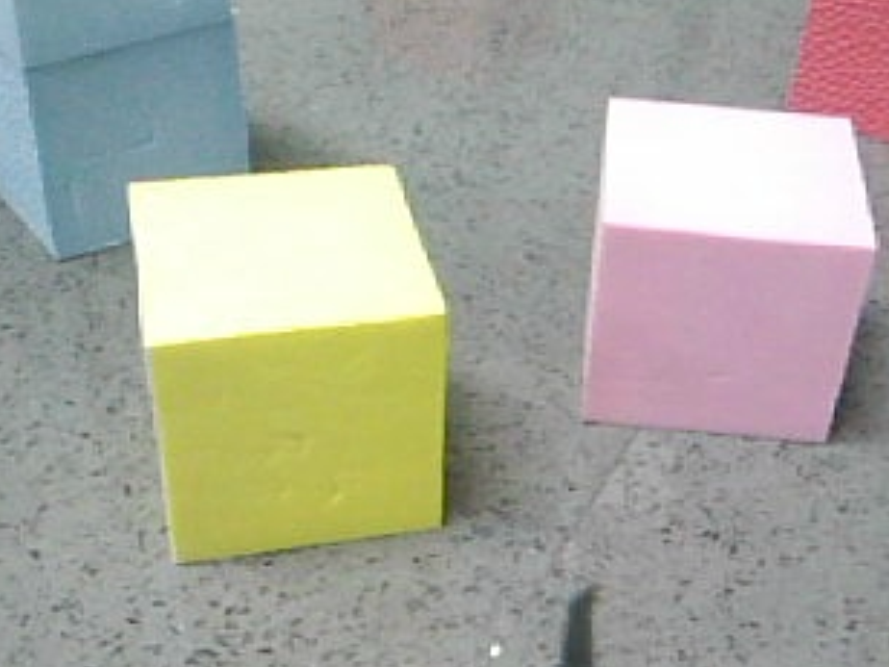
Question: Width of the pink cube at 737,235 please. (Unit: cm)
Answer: 6.3

